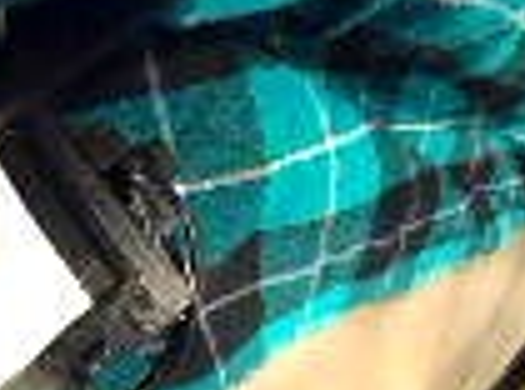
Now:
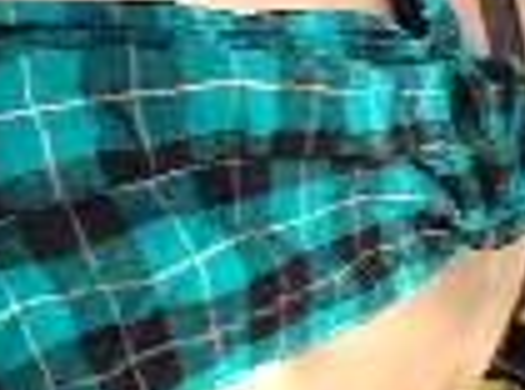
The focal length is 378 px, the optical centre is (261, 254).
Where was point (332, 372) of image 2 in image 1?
[399, 327]
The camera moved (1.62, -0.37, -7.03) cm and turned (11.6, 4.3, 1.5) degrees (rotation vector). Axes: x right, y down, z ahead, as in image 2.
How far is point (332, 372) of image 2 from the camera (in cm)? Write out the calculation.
In image 1: (399, 327)
Lens distortion: too large to triangulate
Depth ≈ 29.7 cm
